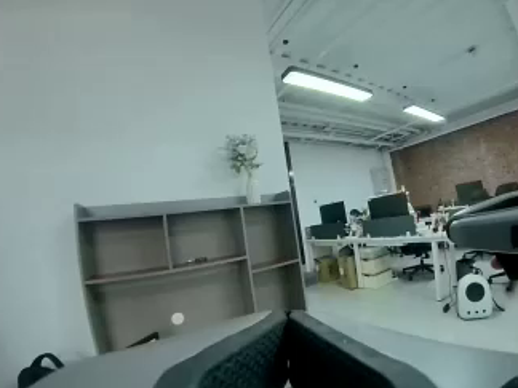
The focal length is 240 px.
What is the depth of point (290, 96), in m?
3.878
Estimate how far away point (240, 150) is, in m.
1.148
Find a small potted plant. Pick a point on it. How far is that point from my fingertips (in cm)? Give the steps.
Where the fingertips would meet: at (304, 306), depth ≈ 11.0 cm
Small potted plant: at (243, 150), depth ≈ 116.1 cm
Forward = object depth - fingertip depth = 116.1 - 11.0 = 105.1 cm
Right of the fingertips ≈ -22.2 cm
Down from the fingertips ≈ -27.5 cm
Straight-line distance = √(forward² + right² + down²) = √(105.1² + (-22.2)² + (-27.5)²) = 110.9 cm
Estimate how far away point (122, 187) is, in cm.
103.3
